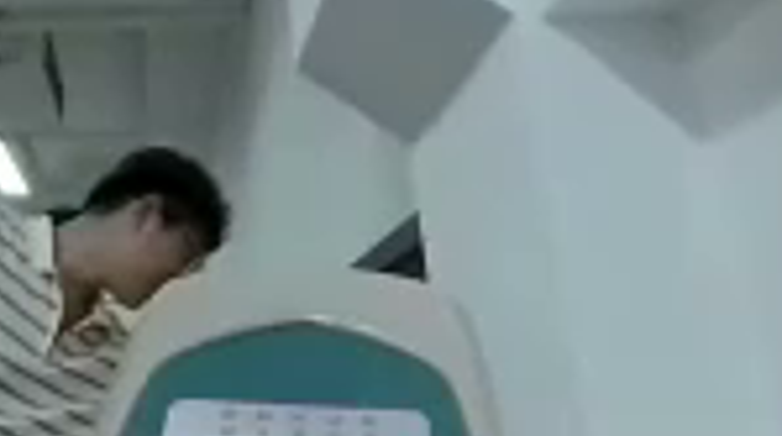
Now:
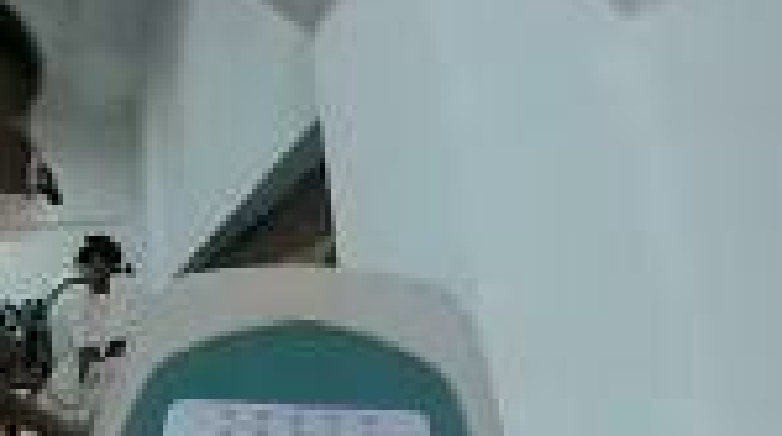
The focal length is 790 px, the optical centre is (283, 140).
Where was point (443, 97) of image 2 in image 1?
[548, 219]
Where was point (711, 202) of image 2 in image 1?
[777, 306]
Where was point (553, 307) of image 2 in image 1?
[645, 399]
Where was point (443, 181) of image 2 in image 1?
[548, 291]
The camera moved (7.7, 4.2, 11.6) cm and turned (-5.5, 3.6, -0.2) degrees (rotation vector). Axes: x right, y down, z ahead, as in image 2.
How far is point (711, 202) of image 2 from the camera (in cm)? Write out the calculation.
Match in image 1: (777, 306)
Lens distortion: too large to triangulate
Depth ≈ 59.4 cm
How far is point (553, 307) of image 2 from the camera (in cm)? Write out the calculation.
Match in image 1: (645, 399)
Lens distortion: too large to triangulate
Depth ≈ 60.0 cm
